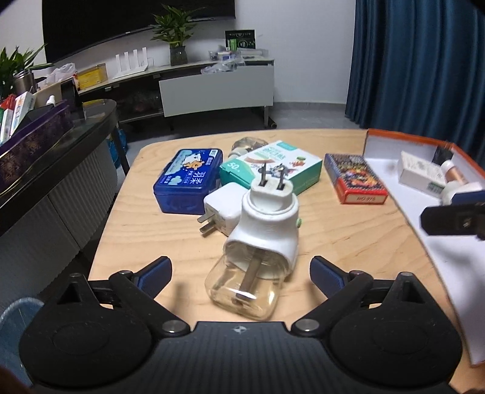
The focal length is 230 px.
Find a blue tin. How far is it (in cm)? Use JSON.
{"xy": [188, 179], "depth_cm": 21.8}
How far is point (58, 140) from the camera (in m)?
0.287
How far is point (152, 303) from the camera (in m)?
0.071
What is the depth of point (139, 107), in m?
1.171
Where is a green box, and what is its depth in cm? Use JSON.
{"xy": [273, 170], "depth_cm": 22.8}
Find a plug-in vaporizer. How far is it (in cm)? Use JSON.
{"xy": [264, 224], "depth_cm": 14.2}
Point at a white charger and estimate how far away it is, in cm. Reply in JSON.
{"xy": [220, 206], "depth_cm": 19.4}
